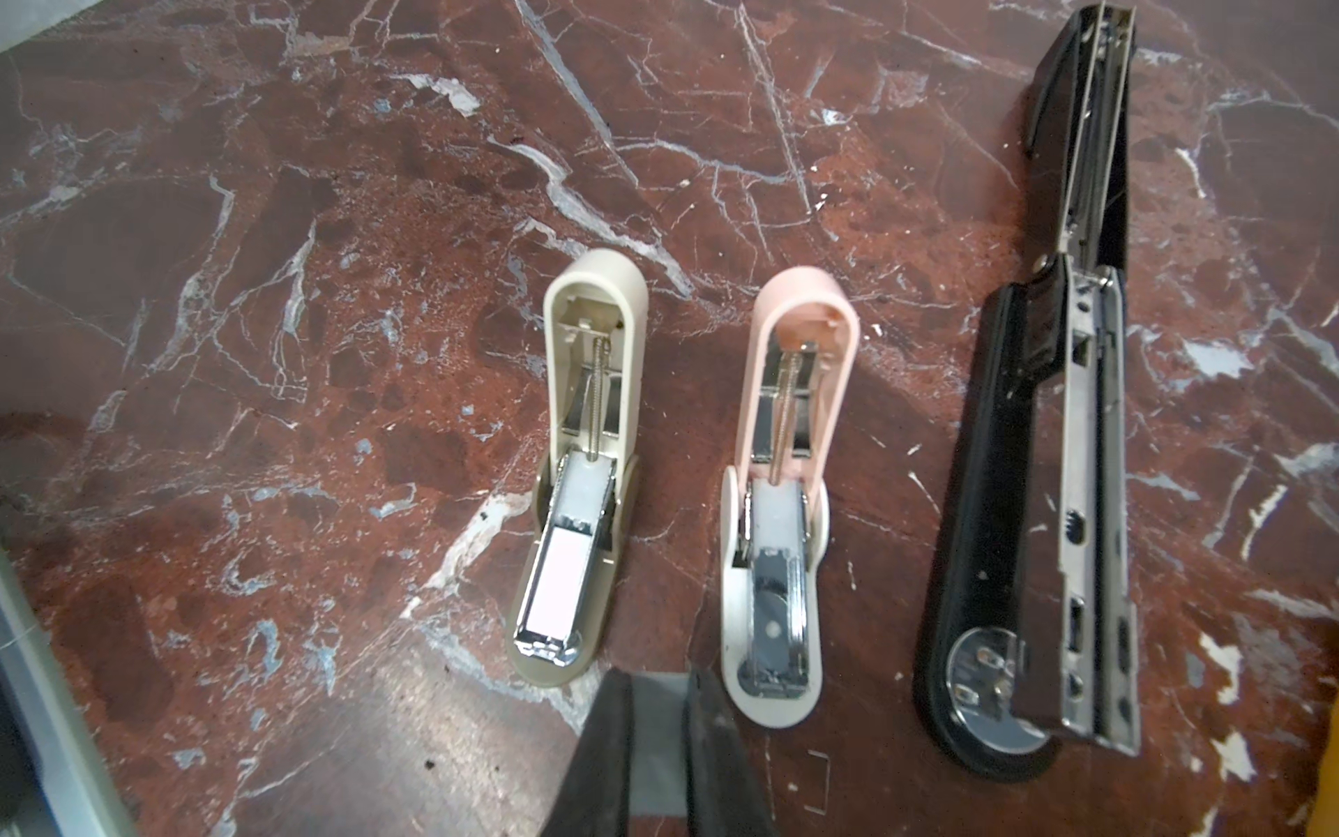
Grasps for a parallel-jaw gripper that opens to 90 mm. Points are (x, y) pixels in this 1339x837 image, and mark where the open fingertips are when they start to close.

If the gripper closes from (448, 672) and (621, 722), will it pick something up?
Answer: No

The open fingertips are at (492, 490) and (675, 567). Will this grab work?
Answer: Yes

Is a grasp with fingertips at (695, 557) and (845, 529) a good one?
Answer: Yes

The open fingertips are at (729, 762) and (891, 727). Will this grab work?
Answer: No

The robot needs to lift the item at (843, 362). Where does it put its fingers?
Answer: [[688, 520], [861, 535]]

